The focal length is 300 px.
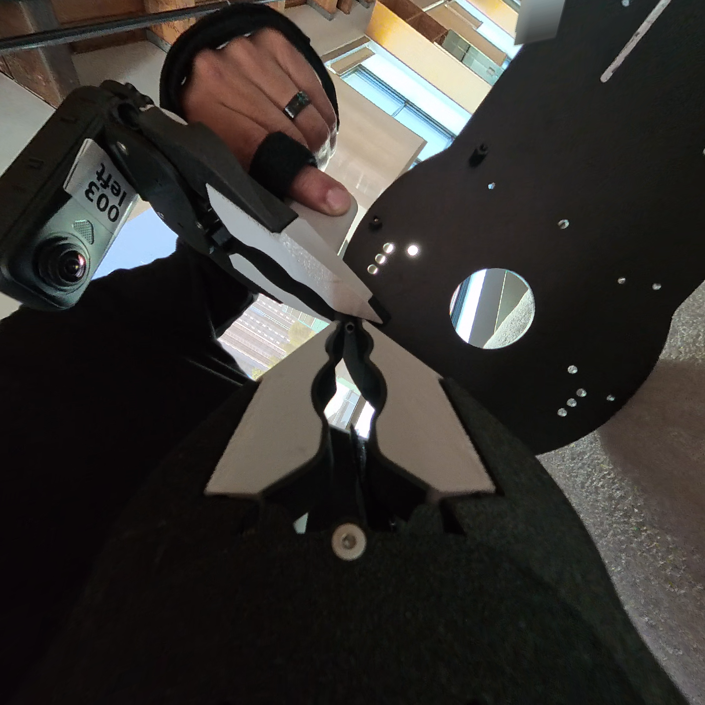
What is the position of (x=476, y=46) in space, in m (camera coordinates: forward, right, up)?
(4.128, 1.735, 4.266)

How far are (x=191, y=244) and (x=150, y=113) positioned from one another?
0.078m

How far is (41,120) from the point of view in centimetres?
156.6

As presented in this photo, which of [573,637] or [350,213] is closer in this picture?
[573,637]

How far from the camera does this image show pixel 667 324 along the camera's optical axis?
0.135m

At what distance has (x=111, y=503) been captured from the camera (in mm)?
235

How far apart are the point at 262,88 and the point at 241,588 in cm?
20.2

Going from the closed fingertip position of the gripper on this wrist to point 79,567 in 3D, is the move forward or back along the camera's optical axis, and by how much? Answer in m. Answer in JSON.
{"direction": "forward", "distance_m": 0.047}

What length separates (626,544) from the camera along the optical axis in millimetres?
116

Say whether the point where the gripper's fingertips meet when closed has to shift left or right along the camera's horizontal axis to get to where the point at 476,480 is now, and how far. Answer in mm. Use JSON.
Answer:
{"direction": "right", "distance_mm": 28}

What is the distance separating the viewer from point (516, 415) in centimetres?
15.3

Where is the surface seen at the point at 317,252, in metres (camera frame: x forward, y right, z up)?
(0.135, -0.016, 0.046)

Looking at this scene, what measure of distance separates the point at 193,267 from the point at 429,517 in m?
0.423

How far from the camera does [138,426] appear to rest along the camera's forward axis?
285 mm

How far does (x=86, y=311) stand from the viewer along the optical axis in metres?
0.326

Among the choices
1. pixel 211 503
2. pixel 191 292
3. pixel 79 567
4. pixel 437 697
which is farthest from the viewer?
pixel 191 292

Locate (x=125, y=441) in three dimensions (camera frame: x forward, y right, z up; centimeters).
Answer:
(27.1, -20.8, -8.2)

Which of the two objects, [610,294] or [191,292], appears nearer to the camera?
[610,294]

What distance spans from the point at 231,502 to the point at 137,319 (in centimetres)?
37.5

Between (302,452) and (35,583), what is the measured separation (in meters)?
0.249

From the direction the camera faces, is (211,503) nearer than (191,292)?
Yes

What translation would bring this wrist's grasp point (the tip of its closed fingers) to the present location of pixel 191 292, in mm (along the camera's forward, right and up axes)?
(233, -209, 64)

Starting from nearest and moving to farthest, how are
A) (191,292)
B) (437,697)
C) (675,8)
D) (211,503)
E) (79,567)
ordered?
(437,697), (211,503), (675,8), (79,567), (191,292)

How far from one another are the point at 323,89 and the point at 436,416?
0.652 feet

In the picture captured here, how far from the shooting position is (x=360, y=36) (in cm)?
373.5

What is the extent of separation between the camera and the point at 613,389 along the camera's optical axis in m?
0.143

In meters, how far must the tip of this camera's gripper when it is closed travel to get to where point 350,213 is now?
0.058
